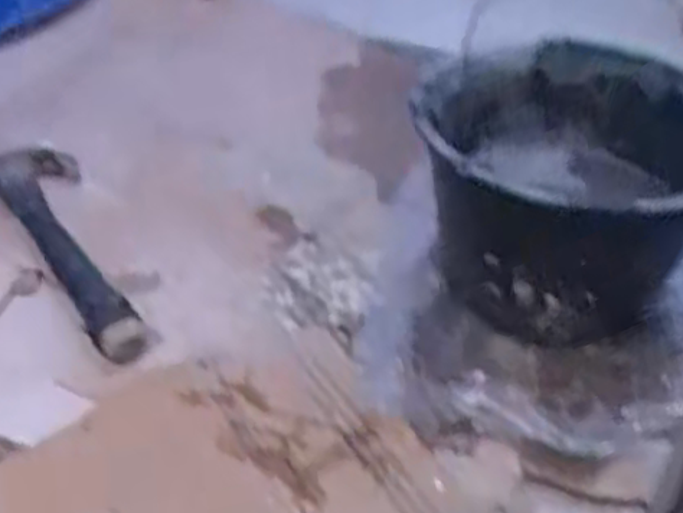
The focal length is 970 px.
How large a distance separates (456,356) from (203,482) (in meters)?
0.252

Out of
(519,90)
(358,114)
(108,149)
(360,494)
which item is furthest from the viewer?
(108,149)

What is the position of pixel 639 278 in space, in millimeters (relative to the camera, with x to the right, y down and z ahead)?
(231, 18, 760)

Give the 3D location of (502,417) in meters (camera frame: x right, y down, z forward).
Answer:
(0.120, 0.120, 0.726)

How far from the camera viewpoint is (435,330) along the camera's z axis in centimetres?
83.1

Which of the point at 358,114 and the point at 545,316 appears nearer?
the point at 545,316

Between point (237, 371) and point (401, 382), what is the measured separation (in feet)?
0.446

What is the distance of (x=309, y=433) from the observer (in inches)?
28.08

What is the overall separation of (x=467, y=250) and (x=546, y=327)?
3.67 inches

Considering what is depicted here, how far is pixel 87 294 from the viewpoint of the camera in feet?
2.712

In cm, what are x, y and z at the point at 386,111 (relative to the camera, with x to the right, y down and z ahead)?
(5.2, -16.7, 113.3)

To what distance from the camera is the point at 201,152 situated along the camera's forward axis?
102.3 cm

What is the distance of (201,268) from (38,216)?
0.162 metres

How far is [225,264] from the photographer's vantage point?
915mm

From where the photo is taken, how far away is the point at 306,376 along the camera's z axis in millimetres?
753

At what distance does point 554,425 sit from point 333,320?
0.207 m

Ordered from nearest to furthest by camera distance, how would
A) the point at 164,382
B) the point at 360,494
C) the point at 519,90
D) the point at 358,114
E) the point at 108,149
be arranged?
the point at 360,494 → the point at 164,382 → the point at 519,90 → the point at 358,114 → the point at 108,149

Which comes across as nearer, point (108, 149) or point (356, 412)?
point (356, 412)

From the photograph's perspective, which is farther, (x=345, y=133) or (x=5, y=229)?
(x=345, y=133)

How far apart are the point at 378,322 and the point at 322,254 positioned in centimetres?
12.1

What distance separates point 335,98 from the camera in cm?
112.9

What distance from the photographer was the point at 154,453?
27.26 inches

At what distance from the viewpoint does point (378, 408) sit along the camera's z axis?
71.3 cm
